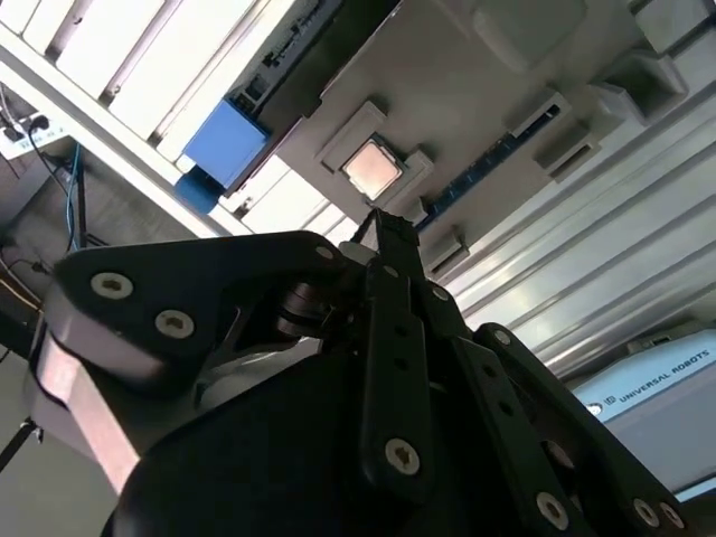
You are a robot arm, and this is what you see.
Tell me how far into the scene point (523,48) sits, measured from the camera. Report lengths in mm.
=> ~152 mm
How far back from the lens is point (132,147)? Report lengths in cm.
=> ~32.5 cm
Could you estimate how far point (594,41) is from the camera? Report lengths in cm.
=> ~27.1 cm
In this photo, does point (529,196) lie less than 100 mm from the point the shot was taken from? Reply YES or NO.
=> NO
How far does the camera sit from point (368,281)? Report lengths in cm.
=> ~11.3 cm
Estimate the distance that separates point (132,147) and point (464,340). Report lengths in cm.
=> ~31.1 cm
